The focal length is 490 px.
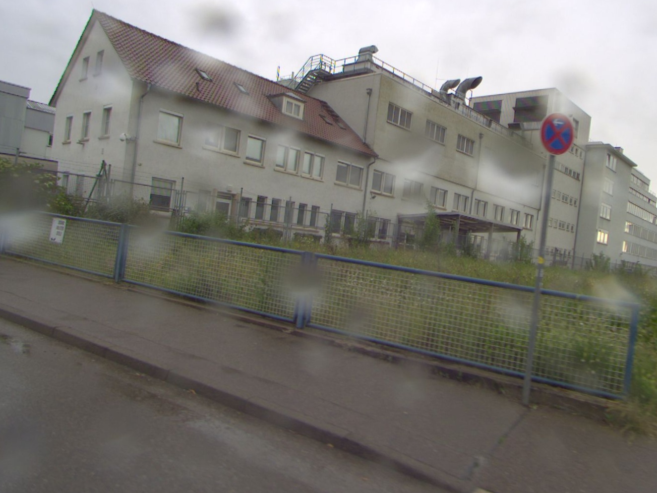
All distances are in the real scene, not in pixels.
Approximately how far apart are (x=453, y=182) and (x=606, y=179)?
3302 cm

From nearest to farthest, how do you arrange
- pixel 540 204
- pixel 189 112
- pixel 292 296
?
pixel 292 296 → pixel 189 112 → pixel 540 204

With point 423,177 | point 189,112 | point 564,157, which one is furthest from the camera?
point 423,177

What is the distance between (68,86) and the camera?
97.0ft

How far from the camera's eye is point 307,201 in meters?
30.3

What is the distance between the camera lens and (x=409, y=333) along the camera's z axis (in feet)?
22.2

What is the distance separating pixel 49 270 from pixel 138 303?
361 cm

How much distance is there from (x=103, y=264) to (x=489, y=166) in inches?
1614

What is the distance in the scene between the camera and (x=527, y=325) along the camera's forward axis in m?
5.57

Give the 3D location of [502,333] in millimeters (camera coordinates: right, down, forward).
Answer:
(2080, 995, 5667)

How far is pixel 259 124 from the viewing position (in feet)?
90.4

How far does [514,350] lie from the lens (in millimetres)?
5641

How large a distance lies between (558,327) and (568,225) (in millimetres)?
60800

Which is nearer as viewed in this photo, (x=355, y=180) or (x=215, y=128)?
(x=215, y=128)

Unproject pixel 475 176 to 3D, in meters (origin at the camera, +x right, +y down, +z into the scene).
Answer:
(13.35, -6.14, 43.23)

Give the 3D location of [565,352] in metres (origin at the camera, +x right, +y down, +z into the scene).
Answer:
(2.67, 1.16, 5.30)

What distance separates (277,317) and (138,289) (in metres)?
3.41

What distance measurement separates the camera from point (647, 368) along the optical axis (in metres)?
5.43

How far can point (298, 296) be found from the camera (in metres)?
7.09

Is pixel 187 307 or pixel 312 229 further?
pixel 312 229

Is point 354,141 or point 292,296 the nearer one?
point 292,296

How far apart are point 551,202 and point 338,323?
5454cm

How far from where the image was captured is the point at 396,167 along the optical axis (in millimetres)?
35799
